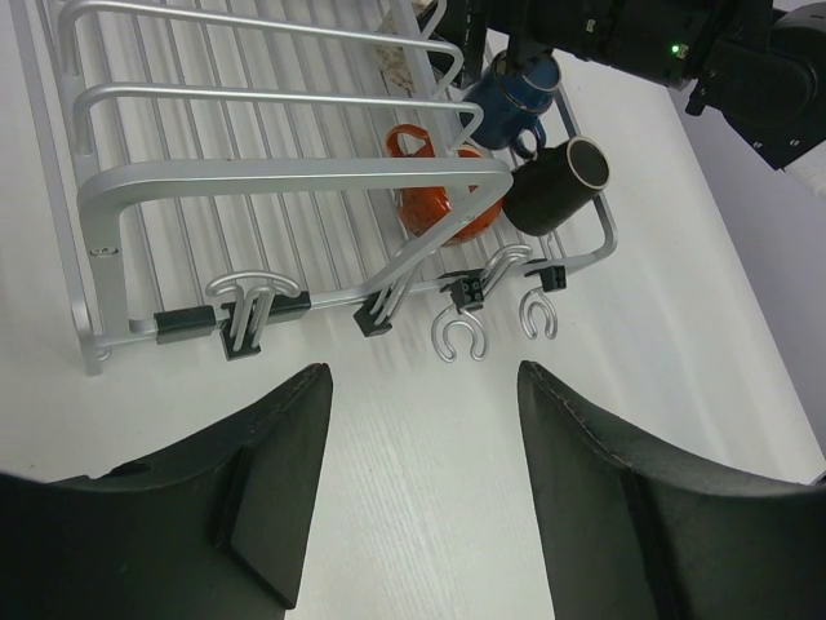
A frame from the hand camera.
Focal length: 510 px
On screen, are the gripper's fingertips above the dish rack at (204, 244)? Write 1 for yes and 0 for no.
0

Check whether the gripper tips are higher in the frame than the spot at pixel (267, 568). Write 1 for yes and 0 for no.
1

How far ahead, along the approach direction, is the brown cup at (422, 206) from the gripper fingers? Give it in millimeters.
221

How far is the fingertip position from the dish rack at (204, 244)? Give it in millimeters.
284

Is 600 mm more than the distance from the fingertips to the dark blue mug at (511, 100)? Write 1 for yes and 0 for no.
1

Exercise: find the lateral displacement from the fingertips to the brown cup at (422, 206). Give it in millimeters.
left: 1

